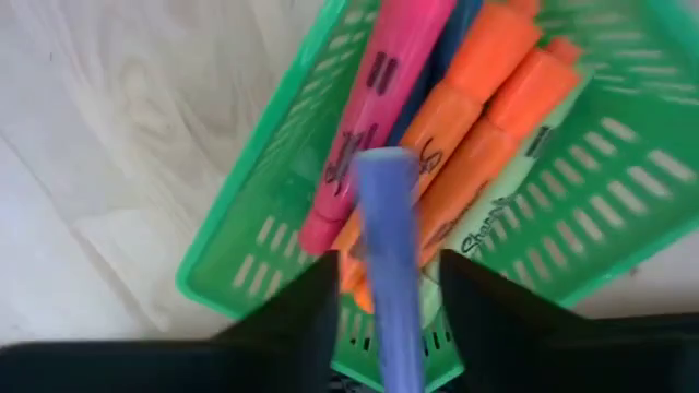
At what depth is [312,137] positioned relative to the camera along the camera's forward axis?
5.72 inches

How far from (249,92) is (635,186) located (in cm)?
13.4

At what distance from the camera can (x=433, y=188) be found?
0.364 feet

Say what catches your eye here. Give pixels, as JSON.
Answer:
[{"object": "pink highlighter", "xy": [371, 98]}, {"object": "thin purple marker", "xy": [389, 257]}, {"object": "small green plastic mesh basket", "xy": [612, 187]}]

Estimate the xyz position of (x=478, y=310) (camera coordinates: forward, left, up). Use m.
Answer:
(0.077, -0.028, -0.024)

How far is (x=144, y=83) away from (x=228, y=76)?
3.7 cm

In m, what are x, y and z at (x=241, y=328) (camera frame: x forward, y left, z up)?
(0.061, 0.019, -0.022)

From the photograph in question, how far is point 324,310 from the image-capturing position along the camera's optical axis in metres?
0.077

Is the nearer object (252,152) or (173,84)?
(252,152)

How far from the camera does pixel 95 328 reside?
0.260 m

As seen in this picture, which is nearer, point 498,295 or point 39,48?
point 498,295

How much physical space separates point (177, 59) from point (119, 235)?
0.381ft

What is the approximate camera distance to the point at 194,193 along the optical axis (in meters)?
0.174

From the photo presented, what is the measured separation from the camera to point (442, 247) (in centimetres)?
12.1

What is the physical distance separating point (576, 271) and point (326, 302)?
80 millimetres

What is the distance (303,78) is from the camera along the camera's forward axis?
0.269ft

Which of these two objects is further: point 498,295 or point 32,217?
point 32,217

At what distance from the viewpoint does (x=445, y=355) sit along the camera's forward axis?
144 millimetres
